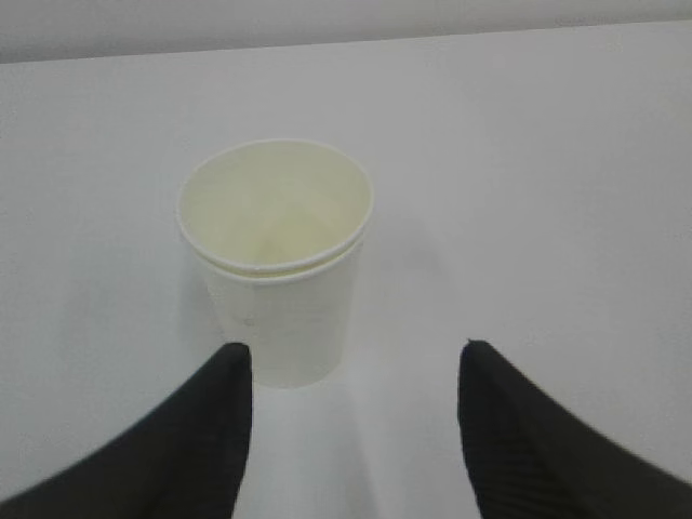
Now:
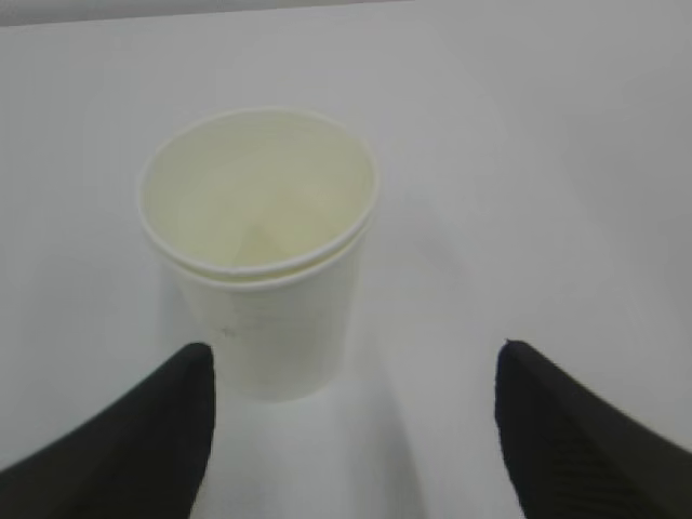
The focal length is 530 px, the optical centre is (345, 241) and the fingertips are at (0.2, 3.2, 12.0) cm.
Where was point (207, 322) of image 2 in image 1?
[230, 312]
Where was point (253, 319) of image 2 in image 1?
[270, 310]
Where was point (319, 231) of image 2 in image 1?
[323, 240]
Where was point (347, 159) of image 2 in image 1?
[347, 179]
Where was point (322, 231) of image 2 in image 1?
[325, 240]
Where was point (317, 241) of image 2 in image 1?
[321, 249]
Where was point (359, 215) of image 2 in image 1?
[357, 224]
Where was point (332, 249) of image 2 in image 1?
[336, 251]
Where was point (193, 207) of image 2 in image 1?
[217, 216]
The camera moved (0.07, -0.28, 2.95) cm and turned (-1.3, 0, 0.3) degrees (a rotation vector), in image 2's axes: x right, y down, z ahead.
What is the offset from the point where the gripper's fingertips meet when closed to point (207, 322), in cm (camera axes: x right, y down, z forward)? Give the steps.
Same point in image 1: (230, 312)
Lens distortion: small
Without the rotation = (230, 312) rotated by (1.3, 0, -0.3) degrees = (231, 300)
Parallax in x = 231 − 207 = 24 px
Pixels from centre = 231 − 345 = -114 px
Depth = (focal length × move right − pixels from centre × move ahead) ÷ parallax = (530 × 0.07 − (-114) × 2.95) ÷ 24 = (37.1 − (-336.3)) ÷ 24 = 373.4 ÷ 24 = 15.6 cm
Right of the camera = (x − centre x) × depth ÷ focal length = (207 − 345) × 15.6 ÷ 530 = -4.1 cm
Down from the camera = (y − centre y) × depth ÷ focal length = (322 − 241) × 15.6 ÷ 530 = 2.4 cm
From the fingertips = (right, down, depth) − fingertips = (-4.1, 2.4, 15.6) − (0.2, 3.2, 12.0) = (-4.3, -0.8, 3.6) cm
Would closing now pinch that exact spot? no
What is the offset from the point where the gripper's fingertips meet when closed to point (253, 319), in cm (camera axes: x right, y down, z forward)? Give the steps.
Same point in image 1: (270, 310)
Lens distortion: small
Without the rotation = (270, 310) rotated by (1.3, 0, -0.3) degrees = (271, 298)
Parallax in y = 298 − 319 = -21 px
Pixels from centre = 298 − 241 = 57 px
Depth = (focal length × move down − pixels from centre × move ahead) ÷ parallax = (530 × (-0.28) − 57 × 2.95) ÷ (-21) = (-148.4 − 168.15) ÷ (-21) = -316.55 ÷ (-21) = 15.1 cm
Right of the camera = (x − centre x) × depth ÷ focal length = (253 − 345) × 15.1 ÷ 530 = -2.6 cm
Down from the camera = (y − centre y) × depth ÷ focal length = (319 − 241) × 15.1 ÷ 530 = 2.2 cm
From the fingertips = (right, down, depth) − fingertips = (-2.6, 2.2, 15.1) − (0.2, 3.2, 12.0) = (-2.8, -1.0, 3.1) cm
Would closing now pinch that exact spot? no
